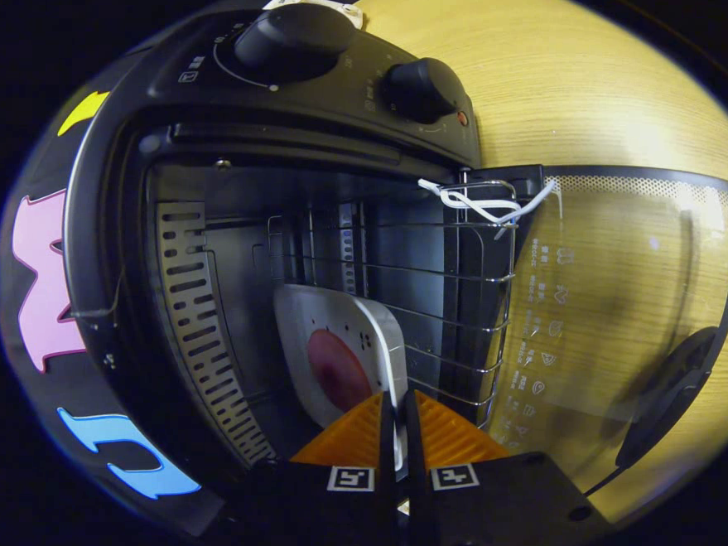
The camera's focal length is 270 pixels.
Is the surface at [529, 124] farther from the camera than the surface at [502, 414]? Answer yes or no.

no

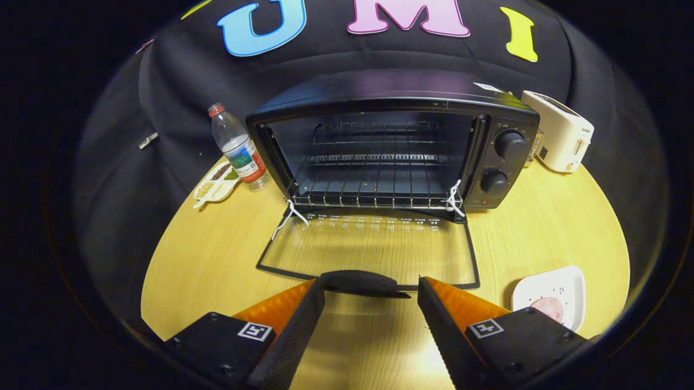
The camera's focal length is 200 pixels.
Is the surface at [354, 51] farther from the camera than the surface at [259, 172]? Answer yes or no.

yes

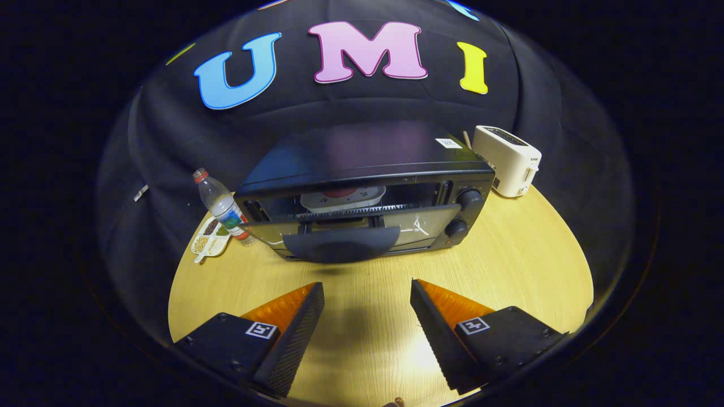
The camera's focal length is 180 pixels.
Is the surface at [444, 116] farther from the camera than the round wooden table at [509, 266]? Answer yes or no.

yes

